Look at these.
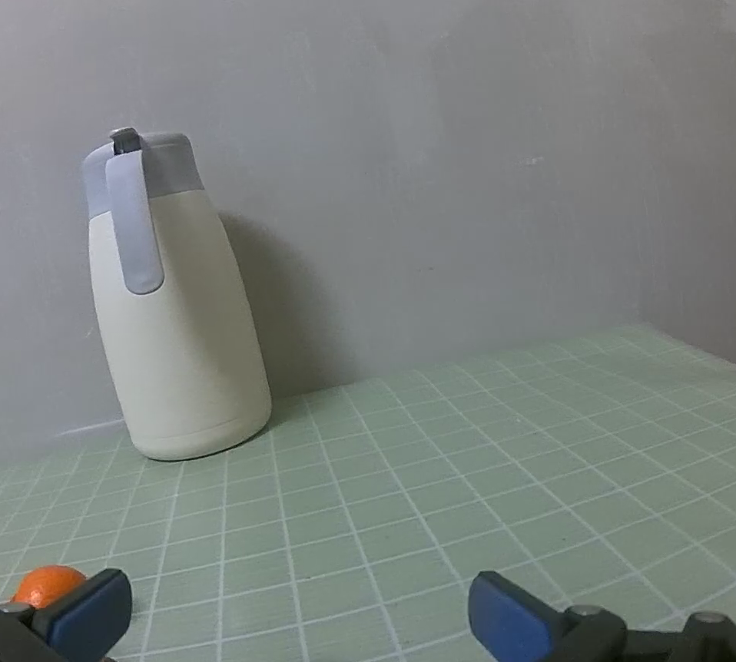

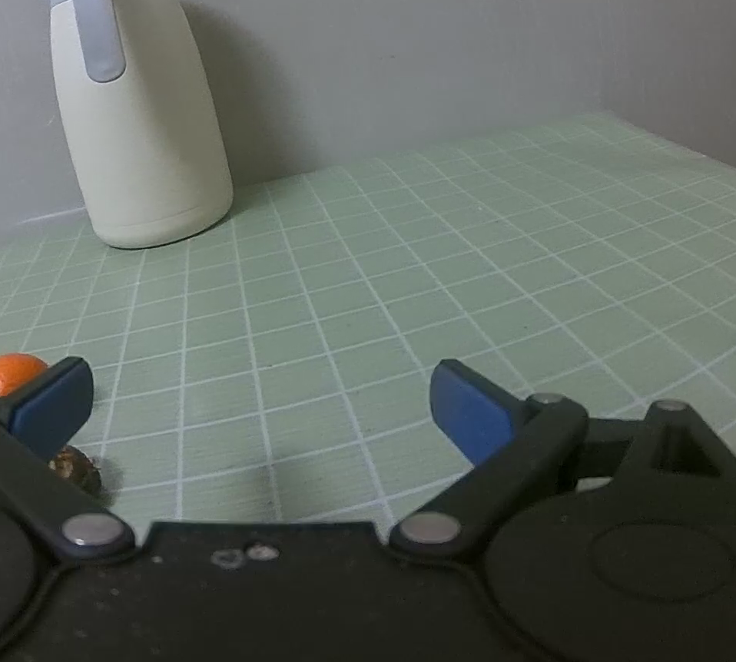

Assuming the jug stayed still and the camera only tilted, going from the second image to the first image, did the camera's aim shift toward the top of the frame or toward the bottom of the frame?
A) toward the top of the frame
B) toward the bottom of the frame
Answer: A
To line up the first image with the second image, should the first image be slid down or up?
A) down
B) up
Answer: B
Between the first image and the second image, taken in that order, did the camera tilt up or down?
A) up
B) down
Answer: B
